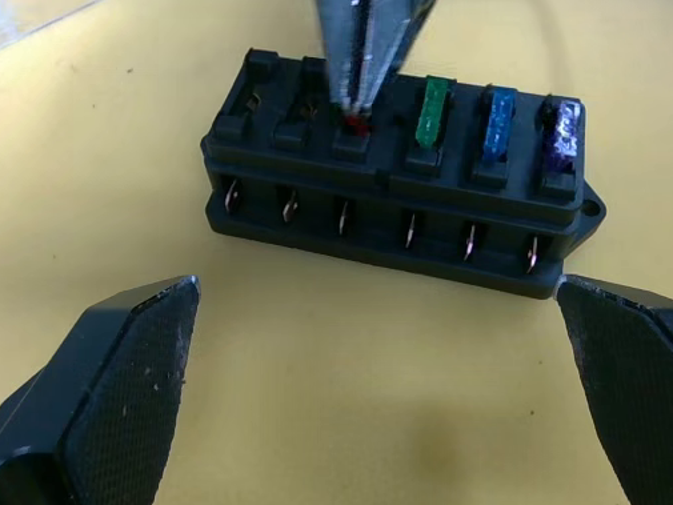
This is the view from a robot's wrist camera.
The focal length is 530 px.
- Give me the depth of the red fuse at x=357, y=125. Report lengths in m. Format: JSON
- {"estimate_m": 0.127}
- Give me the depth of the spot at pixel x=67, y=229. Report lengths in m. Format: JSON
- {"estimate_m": 0.150}
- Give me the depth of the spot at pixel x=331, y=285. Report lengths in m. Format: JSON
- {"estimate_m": 0.142}
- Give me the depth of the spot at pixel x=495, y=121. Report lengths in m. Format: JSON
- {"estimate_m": 0.124}
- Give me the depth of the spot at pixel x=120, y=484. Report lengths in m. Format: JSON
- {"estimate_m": 0.067}
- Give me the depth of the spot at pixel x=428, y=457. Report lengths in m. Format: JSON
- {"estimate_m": 0.116}
